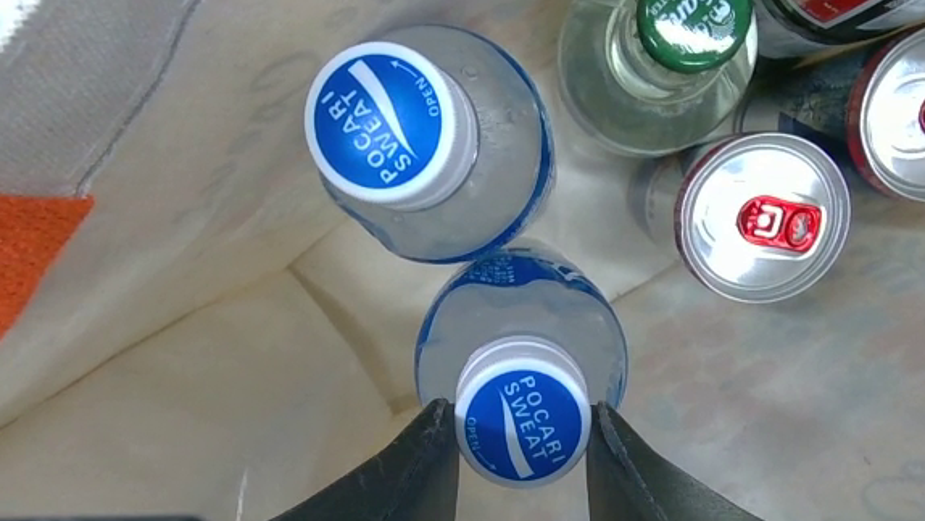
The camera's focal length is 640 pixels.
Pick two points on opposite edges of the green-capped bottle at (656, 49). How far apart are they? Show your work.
Physical span: about 6.1 cm
Edge pixels: (559, 49), (756, 49)
Span in the image = 756 - 559 = 197 px
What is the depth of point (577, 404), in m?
0.137
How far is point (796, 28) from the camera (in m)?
0.192
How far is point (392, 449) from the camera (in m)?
0.111
